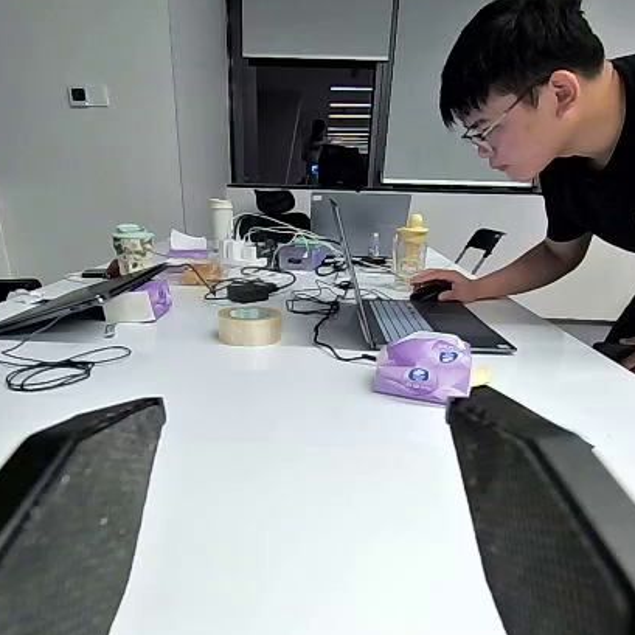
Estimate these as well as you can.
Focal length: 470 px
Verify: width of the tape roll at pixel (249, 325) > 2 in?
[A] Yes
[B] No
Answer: [A]
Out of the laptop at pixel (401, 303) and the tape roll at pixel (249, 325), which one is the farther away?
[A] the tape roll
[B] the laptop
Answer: [B]
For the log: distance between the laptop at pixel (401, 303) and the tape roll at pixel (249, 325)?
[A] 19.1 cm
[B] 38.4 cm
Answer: [B]
